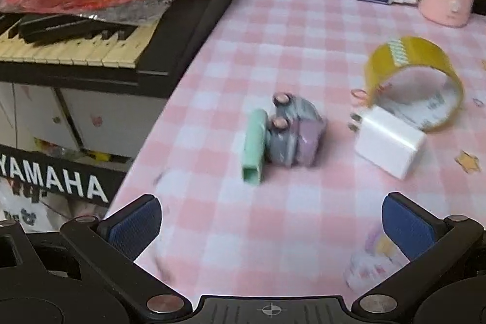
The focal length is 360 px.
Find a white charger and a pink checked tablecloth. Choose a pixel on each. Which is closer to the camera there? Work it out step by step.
White charger: pixel (389, 144), depth ~ 27.4 cm
Pink checked tablecloth: pixel (297, 37), depth ~ 45.9 cm
Compare the depths: 27.4 < 45.9
Closer: white charger
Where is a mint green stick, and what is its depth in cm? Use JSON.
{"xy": [254, 147], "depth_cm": 28.1}
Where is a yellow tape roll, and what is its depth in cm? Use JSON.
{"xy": [416, 79], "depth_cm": 39.9}
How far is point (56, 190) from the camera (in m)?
0.783
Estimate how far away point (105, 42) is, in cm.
42.1
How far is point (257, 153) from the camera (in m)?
0.277
